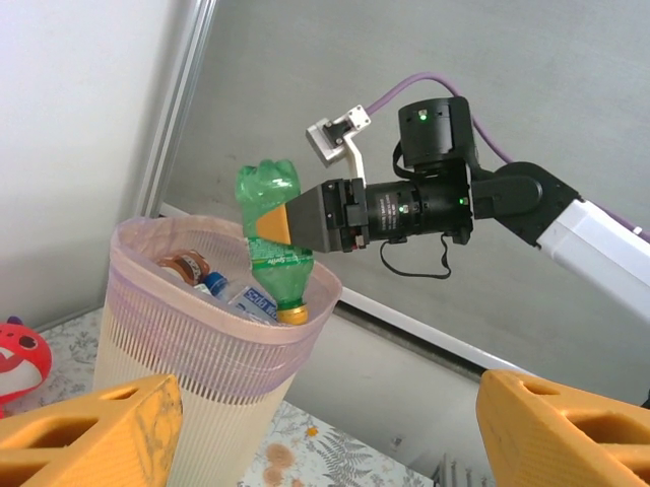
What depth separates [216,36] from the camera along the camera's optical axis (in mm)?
767

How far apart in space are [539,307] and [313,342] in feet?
1.544

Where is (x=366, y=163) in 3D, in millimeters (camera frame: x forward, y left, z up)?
(739, -84, 147)

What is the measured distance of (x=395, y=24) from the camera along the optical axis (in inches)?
26.94

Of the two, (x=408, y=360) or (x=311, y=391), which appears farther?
(x=311, y=391)

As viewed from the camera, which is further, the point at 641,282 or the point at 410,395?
the point at 410,395

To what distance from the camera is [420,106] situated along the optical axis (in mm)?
367

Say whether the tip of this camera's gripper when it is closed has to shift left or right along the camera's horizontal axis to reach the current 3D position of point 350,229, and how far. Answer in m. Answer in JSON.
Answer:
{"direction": "right", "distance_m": 0.025}

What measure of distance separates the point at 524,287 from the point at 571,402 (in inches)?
27.85

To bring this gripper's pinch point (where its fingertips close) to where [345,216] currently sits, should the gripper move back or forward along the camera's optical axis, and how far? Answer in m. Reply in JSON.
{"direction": "forward", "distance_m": 0.250}

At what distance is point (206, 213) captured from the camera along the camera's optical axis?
2.760ft

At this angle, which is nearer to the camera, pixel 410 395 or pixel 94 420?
pixel 94 420

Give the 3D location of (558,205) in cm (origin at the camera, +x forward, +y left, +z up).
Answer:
(33.2, -19.9, 3.2)

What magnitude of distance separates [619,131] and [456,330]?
0.423 metres

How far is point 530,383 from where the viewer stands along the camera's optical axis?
0.082m

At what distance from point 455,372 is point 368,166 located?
434 millimetres

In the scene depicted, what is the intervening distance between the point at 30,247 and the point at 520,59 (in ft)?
2.813

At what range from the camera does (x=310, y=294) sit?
0.536m

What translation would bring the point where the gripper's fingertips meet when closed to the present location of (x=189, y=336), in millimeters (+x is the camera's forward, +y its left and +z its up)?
(261, 118, -48)

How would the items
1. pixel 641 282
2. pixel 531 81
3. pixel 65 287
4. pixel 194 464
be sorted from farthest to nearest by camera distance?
pixel 65 287 → pixel 531 81 → pixel 194 464 → pixel 641 282

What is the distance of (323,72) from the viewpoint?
2.394 ft

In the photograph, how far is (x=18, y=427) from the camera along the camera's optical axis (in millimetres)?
68

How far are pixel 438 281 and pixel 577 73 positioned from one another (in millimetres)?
406

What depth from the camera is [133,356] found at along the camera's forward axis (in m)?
0.388

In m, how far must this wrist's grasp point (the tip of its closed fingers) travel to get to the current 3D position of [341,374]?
0.797

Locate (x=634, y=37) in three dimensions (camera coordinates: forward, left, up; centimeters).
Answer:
(60.0, -47.4, 31.3)

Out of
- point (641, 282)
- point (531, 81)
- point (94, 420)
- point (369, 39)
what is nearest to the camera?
point (94, 420)
